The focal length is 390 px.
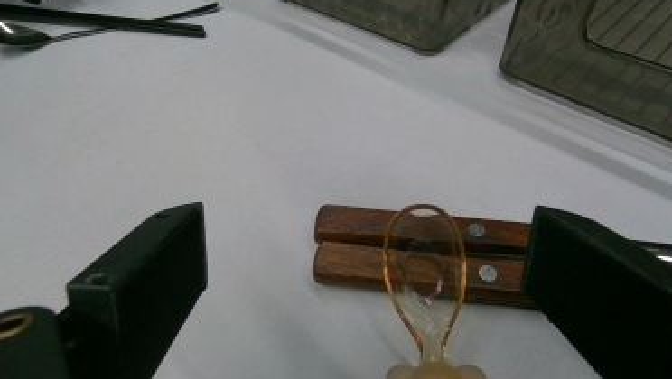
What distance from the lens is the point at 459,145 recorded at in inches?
7.42

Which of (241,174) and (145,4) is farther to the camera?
(145,4)

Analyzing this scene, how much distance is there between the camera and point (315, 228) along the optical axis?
15.6cm

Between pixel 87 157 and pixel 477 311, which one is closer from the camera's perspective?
pixel 477 311

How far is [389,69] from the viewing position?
23.3 centimetres

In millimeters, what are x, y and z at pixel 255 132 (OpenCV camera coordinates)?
(-43, -31, 210)

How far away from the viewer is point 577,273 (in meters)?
0.08

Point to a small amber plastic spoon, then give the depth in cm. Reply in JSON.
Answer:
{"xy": [427, 275], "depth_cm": 13.8}

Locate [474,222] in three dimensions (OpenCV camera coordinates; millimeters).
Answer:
(52, 13, 150)

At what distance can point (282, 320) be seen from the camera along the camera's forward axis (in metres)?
0.14

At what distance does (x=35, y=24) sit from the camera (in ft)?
1.07

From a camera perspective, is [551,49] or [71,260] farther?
[551,49]

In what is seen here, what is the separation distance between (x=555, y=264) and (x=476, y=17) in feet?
0.69

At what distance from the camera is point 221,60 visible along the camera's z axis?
0.853 ft

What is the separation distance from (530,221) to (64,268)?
19.7cm

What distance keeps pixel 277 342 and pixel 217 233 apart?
5.7 centimetres

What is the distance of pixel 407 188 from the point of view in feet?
0.57

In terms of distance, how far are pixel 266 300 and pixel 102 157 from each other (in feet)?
0.44
